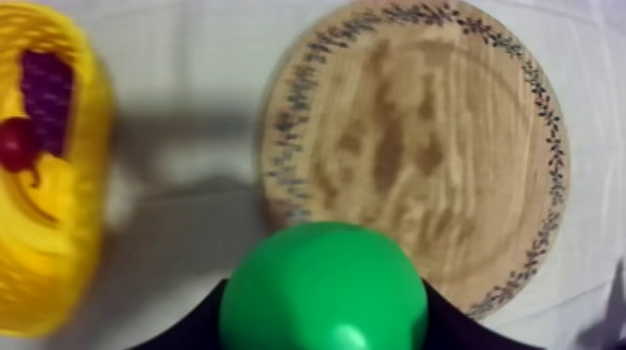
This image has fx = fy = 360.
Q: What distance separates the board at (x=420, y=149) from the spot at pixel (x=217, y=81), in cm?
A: around 15.5cm
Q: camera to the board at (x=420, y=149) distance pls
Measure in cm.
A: around 25.9cm
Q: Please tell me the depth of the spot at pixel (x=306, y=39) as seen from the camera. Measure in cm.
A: around 24.6cm
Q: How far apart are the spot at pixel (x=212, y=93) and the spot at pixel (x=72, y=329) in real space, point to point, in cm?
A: around 23.5cm
